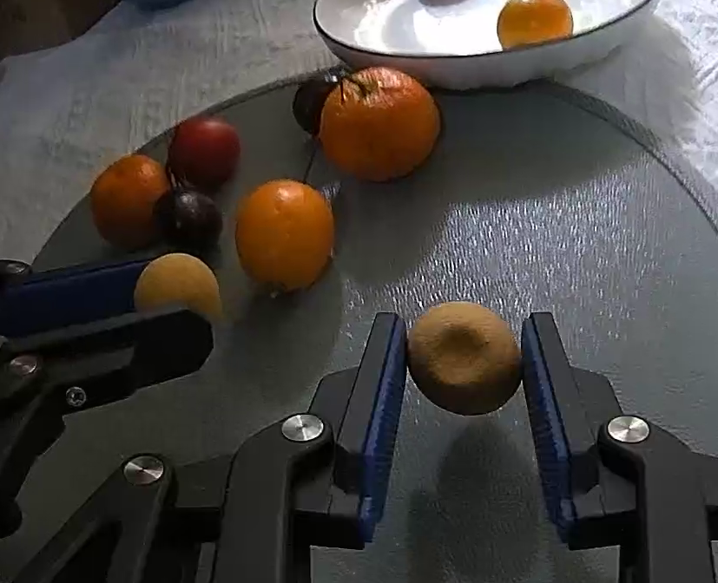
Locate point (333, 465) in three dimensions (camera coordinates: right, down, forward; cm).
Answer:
(-0.5, 2.8, 8.3)

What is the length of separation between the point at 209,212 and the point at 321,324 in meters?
0.06

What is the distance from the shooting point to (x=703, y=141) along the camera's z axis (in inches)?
6.44

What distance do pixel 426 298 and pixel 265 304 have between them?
5.7 cm

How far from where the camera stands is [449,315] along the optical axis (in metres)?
0.12

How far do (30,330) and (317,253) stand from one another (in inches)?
3.66

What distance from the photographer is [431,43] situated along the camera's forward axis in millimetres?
236

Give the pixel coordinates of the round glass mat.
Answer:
[556, 211]

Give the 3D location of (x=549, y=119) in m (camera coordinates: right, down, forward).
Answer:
(0.074, -0.067, 0.192)

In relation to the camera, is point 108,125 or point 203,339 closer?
point 203,339

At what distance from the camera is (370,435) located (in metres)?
0.09

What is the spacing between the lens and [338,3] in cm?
25.7

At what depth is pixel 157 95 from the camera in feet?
1.00

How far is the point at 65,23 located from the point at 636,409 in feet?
1.75

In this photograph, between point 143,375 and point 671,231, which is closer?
point 143,375

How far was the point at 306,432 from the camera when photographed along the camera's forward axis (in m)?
0.09

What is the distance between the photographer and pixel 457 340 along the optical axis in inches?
4.55
